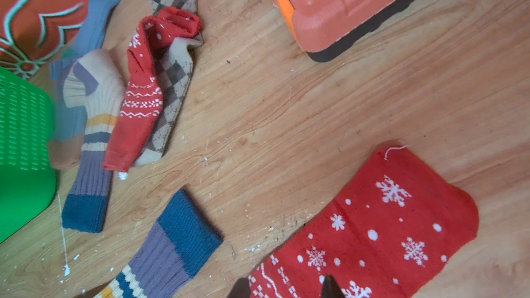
Counting pixel rows from the top of the image, which of the red sock at (x=176, y=23) or the striped sock at (x=93, y=84) has the lower row index?
Options: the red sock | the striped sock
=> the red sock
Which thirds line could the striped sock at (x=93, y=84) reach without crossing the centre of the frame: right or left?
Options: left | right
=> left
